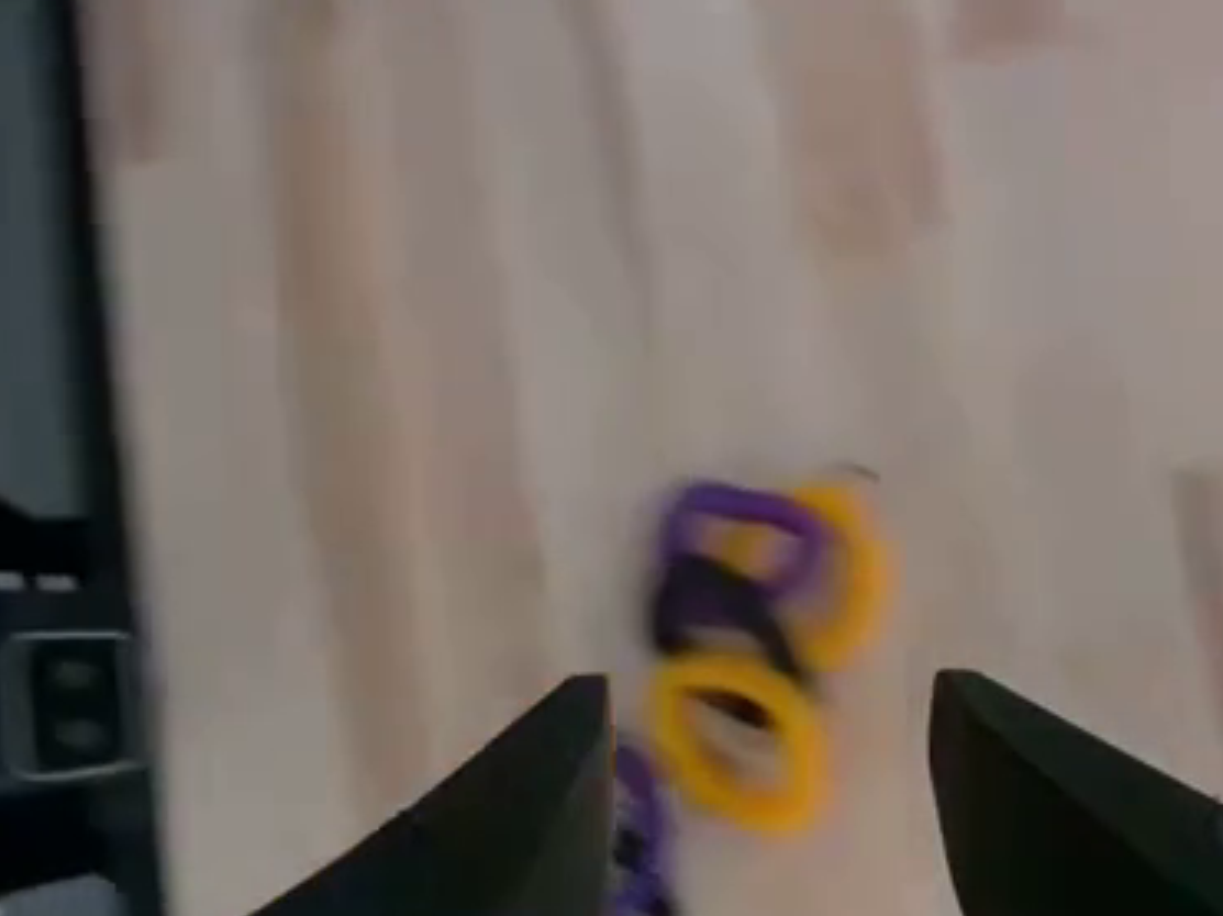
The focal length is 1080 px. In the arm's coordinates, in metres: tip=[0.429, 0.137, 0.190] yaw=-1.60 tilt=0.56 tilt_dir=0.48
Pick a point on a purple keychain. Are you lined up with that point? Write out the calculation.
Purple keychain: pixel (707, 502)
Spot straight below the gripper: (935, 698)
Error right in the picture ≈ -0.060 m
Error up in the picture ≈ 0.053 m
Picture right, in the arm's axes = (cos(yaw), sin(yaw)) = (cos(-1.60), sin(-1.60)) = (-0.029, -1.000)
Picture up, in the arm's axes = (-sin(yaw), cos(yaw)) = (1.000, -0.029)
Move = error right × picture right + error up × picture up = -0.060 × (-0.029, -1.000) + 0.053 × (1.000, -0.029) = (0.055, 0.058) m
Target = tip + move = (0.429, 0.137) + (0.055, 0.058) = (0.484, 0.195) m
Length of the move = √(0.055² + 0.058²) = 0.080 m
Lined up (within 0.02 m)? 0.080 ≥ 0.02, so no
